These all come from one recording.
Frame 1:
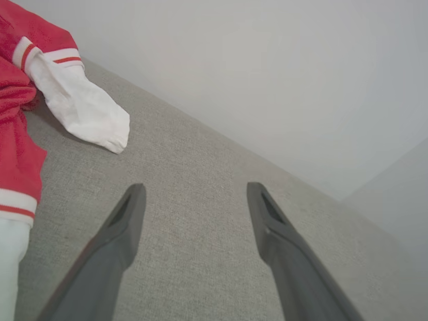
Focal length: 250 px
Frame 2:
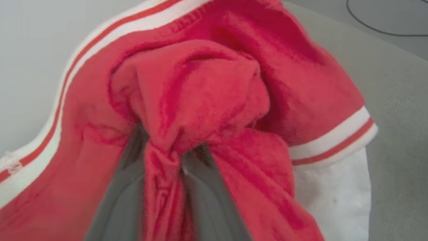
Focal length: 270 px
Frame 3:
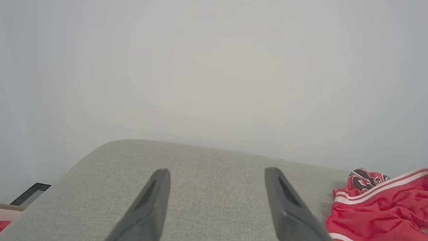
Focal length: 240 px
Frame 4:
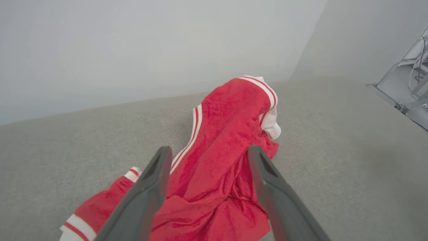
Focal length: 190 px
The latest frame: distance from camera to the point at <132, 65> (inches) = 19.6
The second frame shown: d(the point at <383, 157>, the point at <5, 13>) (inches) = 24.0
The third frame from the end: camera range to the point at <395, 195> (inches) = 16.5
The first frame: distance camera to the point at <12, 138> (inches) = 6.7
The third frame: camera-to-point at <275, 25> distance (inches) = 23.9
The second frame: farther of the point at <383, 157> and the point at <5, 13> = point at <383, 157>
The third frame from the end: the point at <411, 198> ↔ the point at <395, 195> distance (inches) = 0.8
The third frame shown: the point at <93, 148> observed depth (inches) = 30.7
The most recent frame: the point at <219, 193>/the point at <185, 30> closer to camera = point at <219, 193>
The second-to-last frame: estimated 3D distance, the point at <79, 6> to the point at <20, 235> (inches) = 21.6
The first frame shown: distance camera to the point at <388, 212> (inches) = 38.7
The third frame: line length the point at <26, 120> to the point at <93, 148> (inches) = 8.7
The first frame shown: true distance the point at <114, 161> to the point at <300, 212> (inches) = 10.8
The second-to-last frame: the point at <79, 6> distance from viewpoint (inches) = 24.1
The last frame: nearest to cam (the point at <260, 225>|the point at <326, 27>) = point at <260, 225>
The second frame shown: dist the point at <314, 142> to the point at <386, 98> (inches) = 17.8
